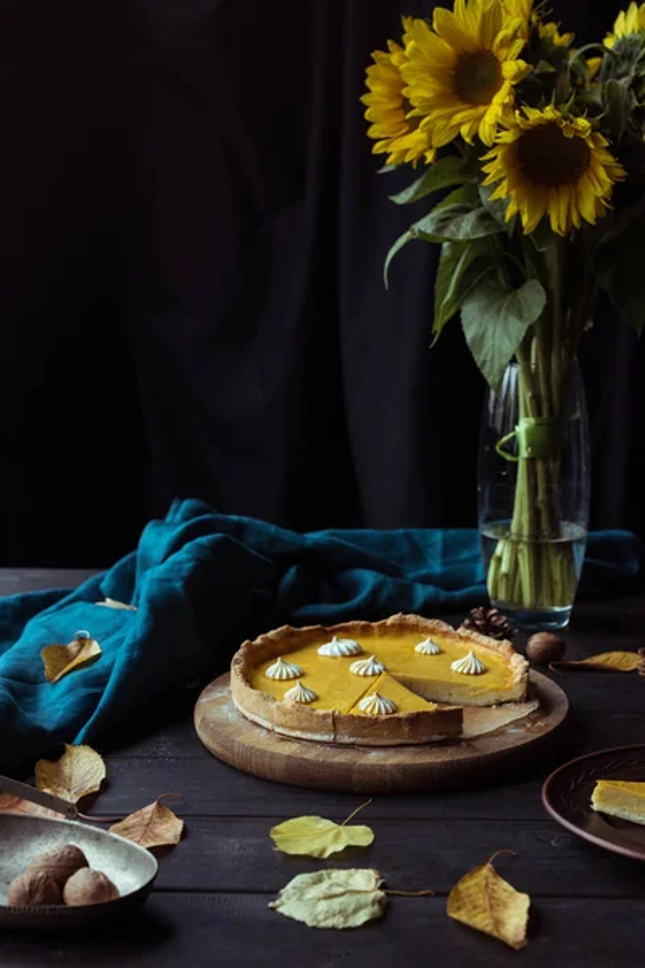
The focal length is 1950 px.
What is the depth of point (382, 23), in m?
2.42
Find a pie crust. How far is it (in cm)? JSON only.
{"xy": [373, 725], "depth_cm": 154.8}
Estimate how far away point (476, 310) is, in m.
1.84
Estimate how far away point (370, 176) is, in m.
2.46
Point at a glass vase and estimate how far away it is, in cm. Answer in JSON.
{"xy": [532, 499], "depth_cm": 190.1}
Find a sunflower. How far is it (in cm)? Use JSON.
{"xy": [394, 107], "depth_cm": 185.4}
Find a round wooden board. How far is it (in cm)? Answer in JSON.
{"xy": [378, 759], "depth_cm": 152.1}
